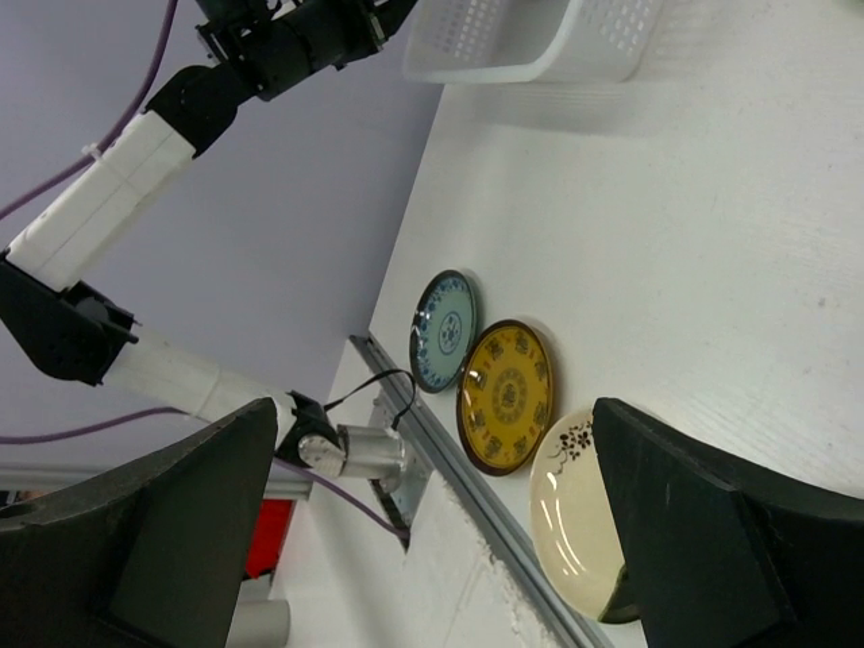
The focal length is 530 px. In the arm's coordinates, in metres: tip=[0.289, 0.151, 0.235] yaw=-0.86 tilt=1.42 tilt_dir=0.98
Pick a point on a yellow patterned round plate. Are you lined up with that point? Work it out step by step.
Yellow patterned round plate: pixel (505, 390)
Going straight down, the gripper lands at: (859, 473)
Gap right in the image ≈ -0.275 m
Gap up in the image ≈ 0.119 m
Image right, in the arm's axes = (cos(yaw), sin(yaw)) = (cos(-0.86), sin(-0.86)) = (0.652, -0.758)
Image up, in the arm's axes = (-sin(yaw), cos(yaw)) = (0.758, 0.652)
Move = gap right × image right + gap up × image up = -0.275 × (0.652, -0.758) + 0.119 × (0.758, 0.652) = (-0.089, 0.286) m
Target = tip + move = (0.289, 0.151) + (-0.089, 0.286) = (0.200, 0.437) m
Length of the move = √((-0.089)² + 0.286²) = 0.300 m
Lined up (within 0.02 m)? 0.300 ≥ 0.02, so no
